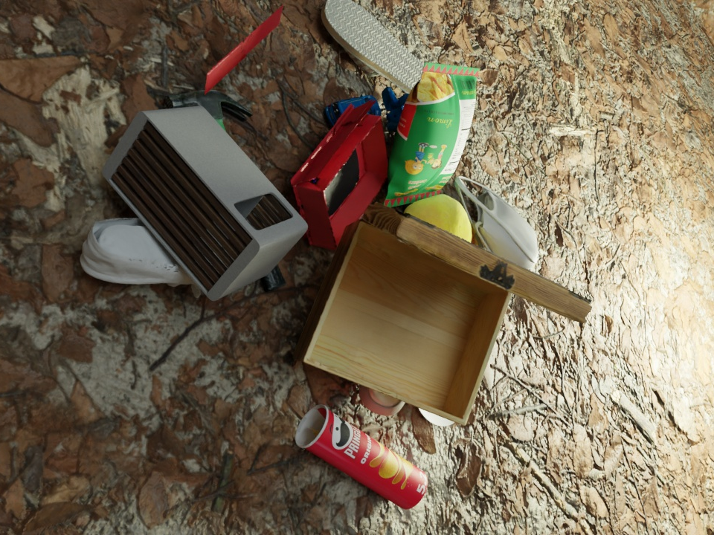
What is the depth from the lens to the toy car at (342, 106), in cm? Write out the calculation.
Edges: (324, 117), (378, 103)
Actual size across the line of sight ≈ 10.1 cm
Apparent size = sqrt((378 - 324)^2 + (117 - 103)^2) = 56 px
Focal length ≈ 680 px
Depth = focal length * actual size / apparent size = 680 * 10.1 / 56 = 122.6 cm
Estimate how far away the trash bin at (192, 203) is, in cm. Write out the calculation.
Edges: (134, 118), (270, 272)
Actual size across the line of sight ≈ 27.0 cm
Apparent size = sqrt((270 - 134)^2 + (272 - 118)^2) = 205 px
Depth = focal length * actual size / apparent size = 680 * 27.0 / 205 = 89.6 cm
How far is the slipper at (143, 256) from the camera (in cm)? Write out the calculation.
Edges: (83, 270), (187, 273)
Actual size across the line of sight ≈ 14.1 cm
Apparent size = sqrt((187 - 83)^2 + (273 - 270)^2) = 104 px
Depth = focal length * actual size / apparent size = 680 * 14.1 / 104 = 92.2 cm
